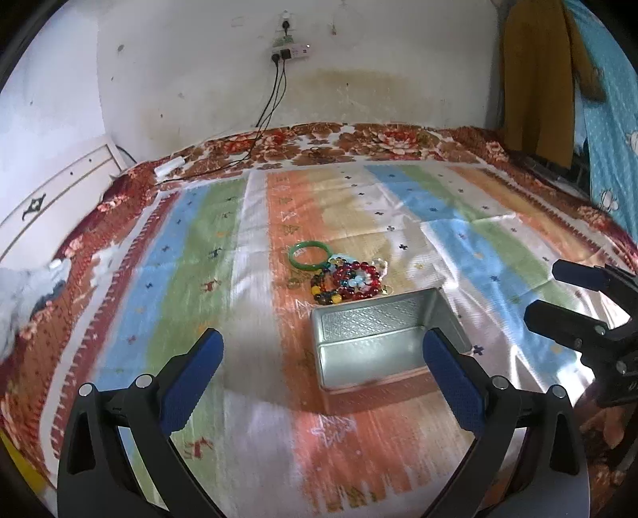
### Is distance camera to the open metal tin at pixel (383, 346) smaller than 470 millimeters?
yes

### I'm trying to tell which is farther from the camera, the striped cloth at pixel (247, 430) or pixel (353, 236).
Pixel (353, 236) is farther.

### What depth does the camera see the bed at pixel (119, 302) at? Roughly is fine.
Close to 326 millimeters.

### From where this photo was taken, how far away is the floral blanket at pixel (359, 140)? Roughly is fine.
The depth is 926 millimeters.

